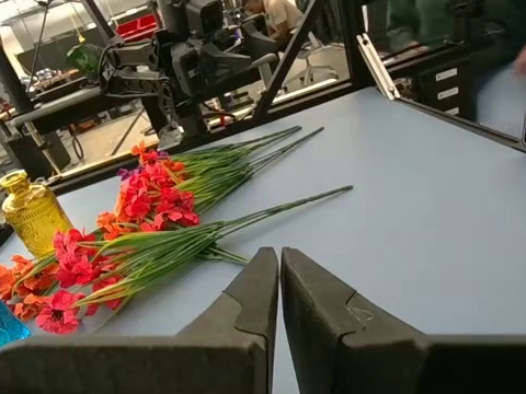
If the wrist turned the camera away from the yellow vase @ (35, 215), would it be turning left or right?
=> right
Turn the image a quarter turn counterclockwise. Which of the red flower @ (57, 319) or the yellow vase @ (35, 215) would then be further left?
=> the yellow vase
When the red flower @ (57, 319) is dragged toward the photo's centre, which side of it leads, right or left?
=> right
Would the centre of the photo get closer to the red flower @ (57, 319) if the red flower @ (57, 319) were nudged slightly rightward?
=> yes
